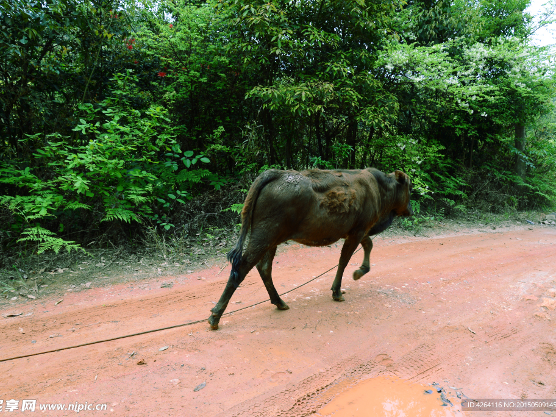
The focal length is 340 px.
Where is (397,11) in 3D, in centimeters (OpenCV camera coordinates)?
(370, -606, 1044)

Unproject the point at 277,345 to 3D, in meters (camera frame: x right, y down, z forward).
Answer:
(-0.01, 1.52, 3.81)

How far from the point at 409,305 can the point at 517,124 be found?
37.6 feet

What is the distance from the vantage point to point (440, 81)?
936 cm

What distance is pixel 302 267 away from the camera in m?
6.42

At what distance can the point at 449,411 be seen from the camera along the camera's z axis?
9.47 ft

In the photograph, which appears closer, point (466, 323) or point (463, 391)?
point (463, 391)

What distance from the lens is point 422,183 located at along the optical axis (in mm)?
9506

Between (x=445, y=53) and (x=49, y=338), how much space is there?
34.8 feet

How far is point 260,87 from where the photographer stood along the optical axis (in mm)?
7695

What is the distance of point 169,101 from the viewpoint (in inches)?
326

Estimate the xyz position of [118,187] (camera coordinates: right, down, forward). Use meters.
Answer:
(-2.85, -0.38, 6.27)

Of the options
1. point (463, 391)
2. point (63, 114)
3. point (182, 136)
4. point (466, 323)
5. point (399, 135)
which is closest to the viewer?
point (463, 391)

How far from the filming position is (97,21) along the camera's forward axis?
23.6ft

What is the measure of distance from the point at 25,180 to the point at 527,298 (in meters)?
8.35

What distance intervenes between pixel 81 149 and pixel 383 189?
17.7ft

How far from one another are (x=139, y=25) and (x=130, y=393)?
27.7 feet

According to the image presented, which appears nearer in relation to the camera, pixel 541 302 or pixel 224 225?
pixel 541 302

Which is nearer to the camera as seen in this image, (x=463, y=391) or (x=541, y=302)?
(x=463, y=391)

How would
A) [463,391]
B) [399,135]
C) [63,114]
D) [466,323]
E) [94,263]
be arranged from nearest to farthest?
[463,391], [466,323], [94,263], [63,114], [399,135]

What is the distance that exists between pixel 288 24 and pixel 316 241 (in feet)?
18.9

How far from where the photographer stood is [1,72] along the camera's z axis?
20.9 ft

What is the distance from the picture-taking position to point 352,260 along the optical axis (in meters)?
6.98
